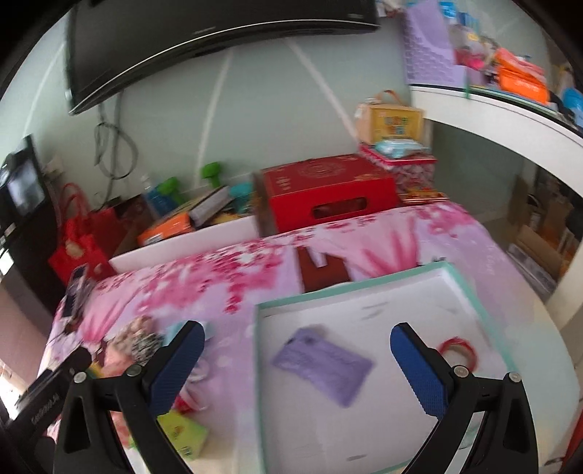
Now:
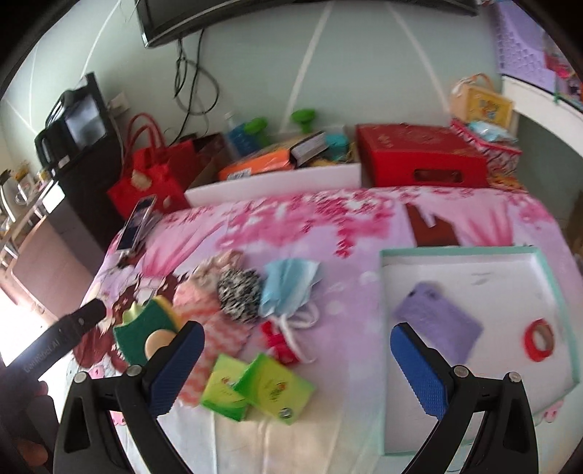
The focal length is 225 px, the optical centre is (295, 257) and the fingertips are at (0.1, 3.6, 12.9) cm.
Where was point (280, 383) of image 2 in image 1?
[176, 427]
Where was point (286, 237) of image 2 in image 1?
[187, 298]
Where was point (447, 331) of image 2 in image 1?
[326, 375]
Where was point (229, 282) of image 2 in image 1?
[138, 346]
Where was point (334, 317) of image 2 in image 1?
[223, 369]
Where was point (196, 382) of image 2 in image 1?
[124, 428]
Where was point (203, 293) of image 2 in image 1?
[121, 356]
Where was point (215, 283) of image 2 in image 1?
[130, 347]
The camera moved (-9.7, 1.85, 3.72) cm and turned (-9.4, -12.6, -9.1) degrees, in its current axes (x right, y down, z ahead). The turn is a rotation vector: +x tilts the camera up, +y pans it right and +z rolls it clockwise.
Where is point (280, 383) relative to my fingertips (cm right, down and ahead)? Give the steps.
In image 1: (176, 427)
Lens distortion: too large to triangulate
Depth ≈ 18.1 cm
Right of the camera ≈ -1.4 cm
Down from the camera ≈ 11.5 cm
From the fingertips = (right, down, depth) - fingertips = (-1.4, 11.5, 18.1) - (0.1, 3.6, 12.9) = (-1.5, 7.9, 5.2) cm
Is that point where the fingertips would close? no
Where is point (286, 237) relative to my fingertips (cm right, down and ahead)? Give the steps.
In image 1: (187, 298)
Lens distortion: too large to triangulate
Depth ≈ 35.8 cm
Right of the camera = (x - centre x) · depth / focal length = (286 - 295) · 35.8 / 225 = -1.4 cm
Down from the camera = (y - centre y) · depth / focal length = (237 - 257) · 35.8 / 225 = -3.2 cm
From the fingertips = (right, down, depth) - fingertips = (-1.4, -3.2, 35.8) - (0.1, 3.6, 12.9) = (-1.5, -6.8, 22.9) cm
Is that point where the fingertips would close? no
